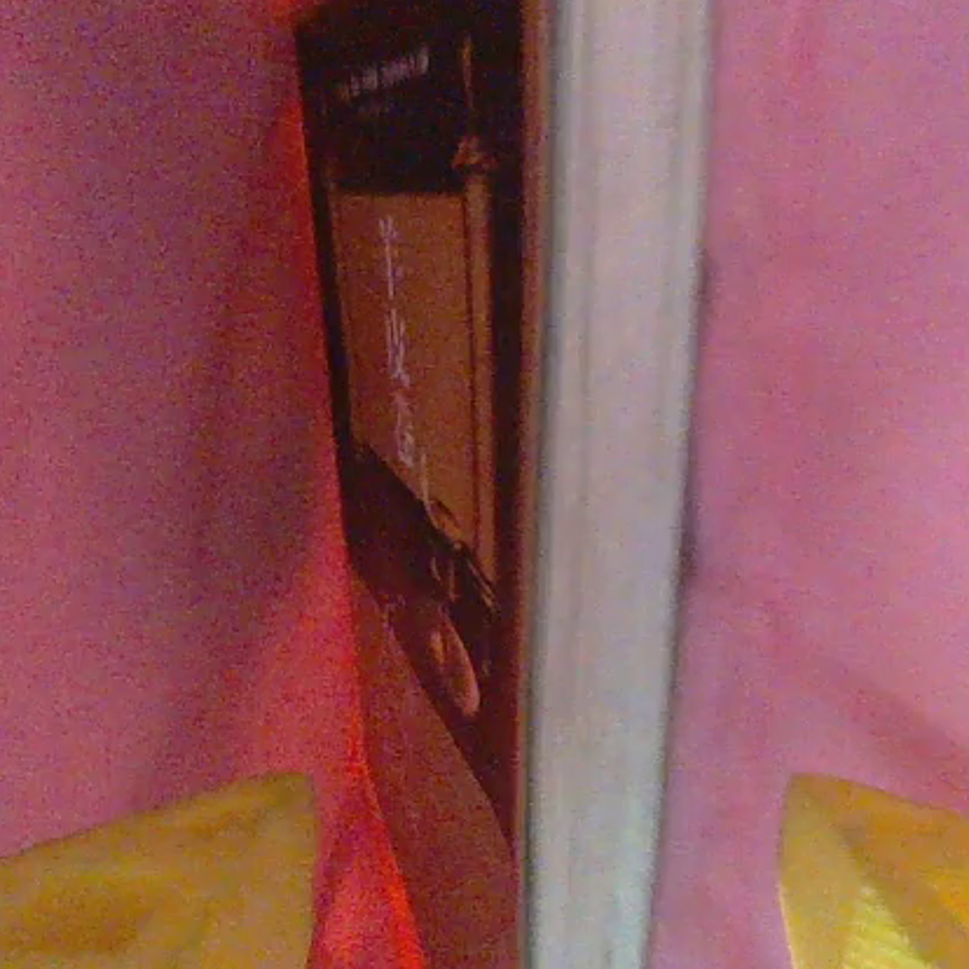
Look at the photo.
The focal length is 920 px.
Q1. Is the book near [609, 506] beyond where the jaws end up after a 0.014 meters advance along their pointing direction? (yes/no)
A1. Yes

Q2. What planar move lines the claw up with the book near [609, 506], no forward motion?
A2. 0.01 meters right and 0.02 meters up

